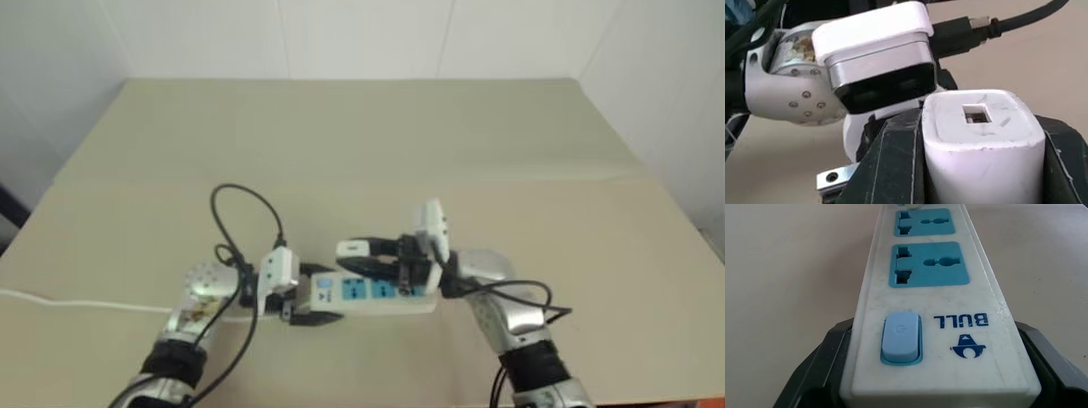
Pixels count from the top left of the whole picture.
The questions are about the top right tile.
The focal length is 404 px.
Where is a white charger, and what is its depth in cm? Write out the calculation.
Pixel: (980, 177)
Opposite edges: (930, 202), (1041, 200)
Span in pixels = √((1041 − 930)² + (202 − 200)²) = 111 px
Real span ≈ 2.0 cm
Depth = focal length × real span ÷ span in pixels = 404 × 2.0 ÷ 111 = 7.3 cm
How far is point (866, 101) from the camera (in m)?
0.175
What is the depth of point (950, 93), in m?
0.093
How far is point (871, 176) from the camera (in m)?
0.067
